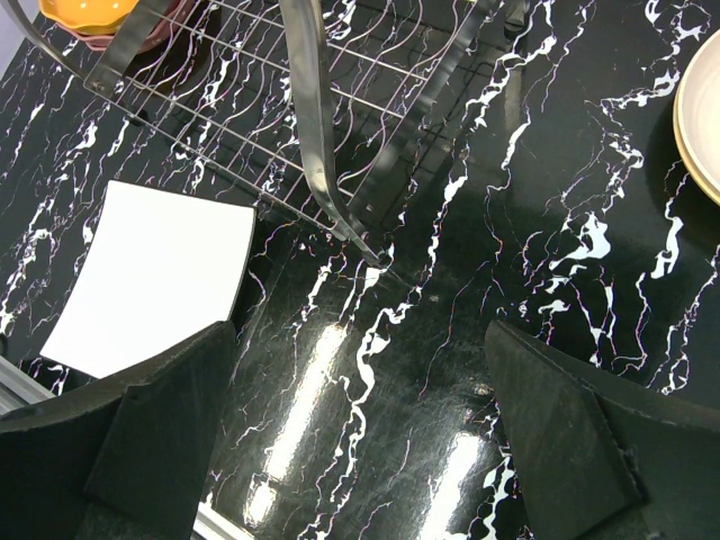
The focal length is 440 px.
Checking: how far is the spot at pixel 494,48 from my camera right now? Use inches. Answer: 16.8
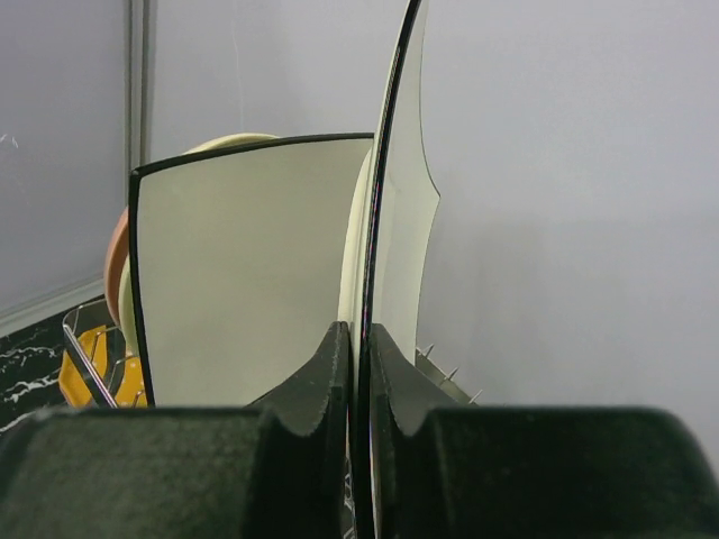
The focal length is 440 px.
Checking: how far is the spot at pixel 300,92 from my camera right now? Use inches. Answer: 21.7
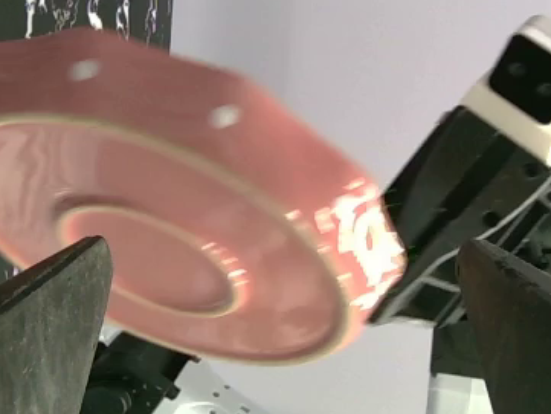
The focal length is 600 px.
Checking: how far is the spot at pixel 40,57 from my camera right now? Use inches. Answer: 7.6
